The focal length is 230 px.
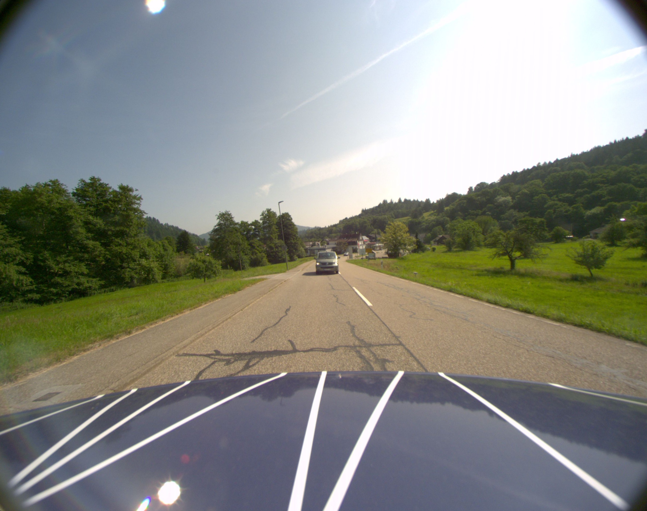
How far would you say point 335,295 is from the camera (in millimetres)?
9595

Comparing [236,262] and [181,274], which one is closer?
[181,274]

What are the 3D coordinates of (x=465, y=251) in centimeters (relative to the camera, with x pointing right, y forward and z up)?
(4760, 7693, 213)

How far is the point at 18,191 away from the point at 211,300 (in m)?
50.9

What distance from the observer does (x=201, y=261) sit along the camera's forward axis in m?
34.0

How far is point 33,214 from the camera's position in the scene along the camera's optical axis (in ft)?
105

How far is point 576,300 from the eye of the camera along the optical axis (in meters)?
19.3

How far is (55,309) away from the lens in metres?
26.6

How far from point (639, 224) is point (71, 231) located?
94958 mm

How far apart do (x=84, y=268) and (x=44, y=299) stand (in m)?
6.52

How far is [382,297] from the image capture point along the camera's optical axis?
358 inches

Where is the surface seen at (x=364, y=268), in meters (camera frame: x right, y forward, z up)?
(4.93, 28.46, -1.28)

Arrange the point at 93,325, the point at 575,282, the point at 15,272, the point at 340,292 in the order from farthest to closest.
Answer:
the point at 15,272 → the point at 575,282 → the point at 340,292 → the point at 93,325

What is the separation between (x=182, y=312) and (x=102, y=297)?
1571 inches

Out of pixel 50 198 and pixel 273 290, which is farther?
pixel 50 198

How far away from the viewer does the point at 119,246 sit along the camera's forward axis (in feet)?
125

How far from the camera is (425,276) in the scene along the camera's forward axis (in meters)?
33.7

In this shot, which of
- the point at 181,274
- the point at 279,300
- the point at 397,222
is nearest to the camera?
the point at 279,300

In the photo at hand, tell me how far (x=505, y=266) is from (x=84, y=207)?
67527mm

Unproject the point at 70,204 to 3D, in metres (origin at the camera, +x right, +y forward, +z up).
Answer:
(-38.12, 34.01, 7.97)

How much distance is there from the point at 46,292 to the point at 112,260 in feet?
27.7

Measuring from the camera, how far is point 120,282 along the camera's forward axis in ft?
133

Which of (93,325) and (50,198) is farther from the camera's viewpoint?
(50,198)
